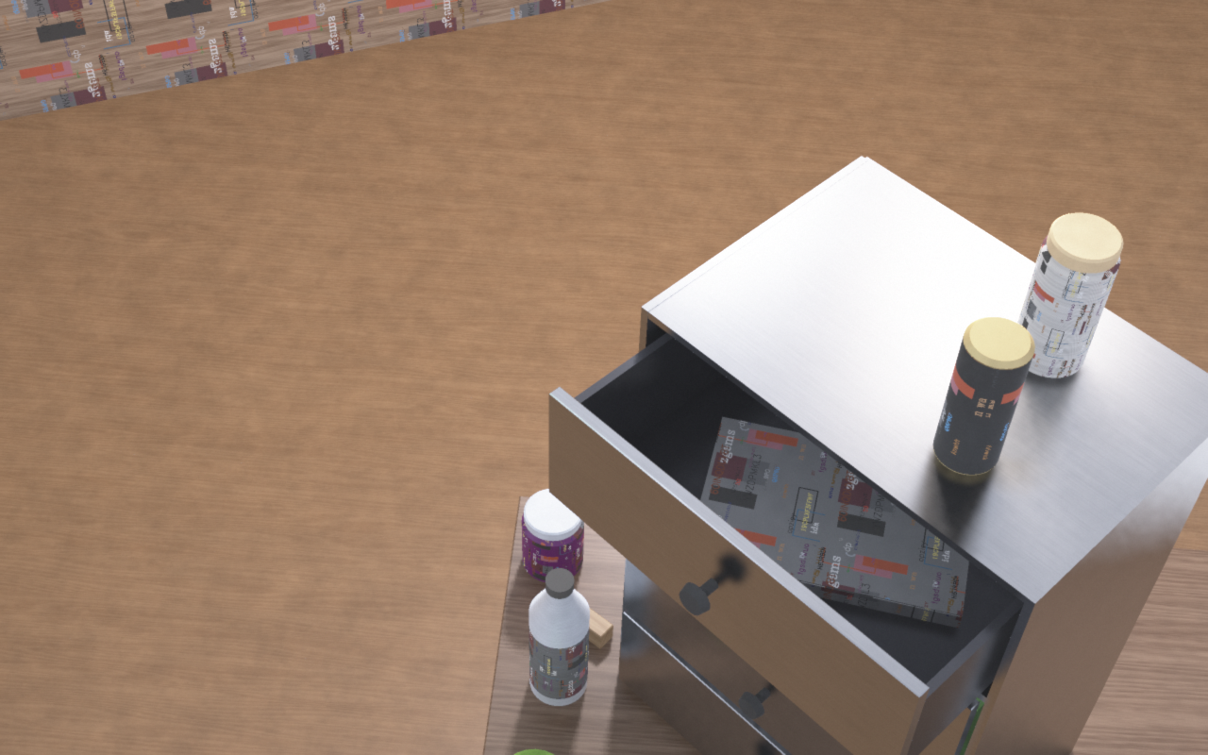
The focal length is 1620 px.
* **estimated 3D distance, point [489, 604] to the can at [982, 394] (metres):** 1.8
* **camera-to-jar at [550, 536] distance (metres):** 1.8
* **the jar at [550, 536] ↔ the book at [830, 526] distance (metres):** 0.5
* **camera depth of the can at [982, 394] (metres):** 1.2
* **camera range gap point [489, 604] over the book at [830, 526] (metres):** 1.5
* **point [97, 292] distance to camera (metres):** 3.4
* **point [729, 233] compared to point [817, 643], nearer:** point [817, 643]
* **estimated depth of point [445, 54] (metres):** 4.0
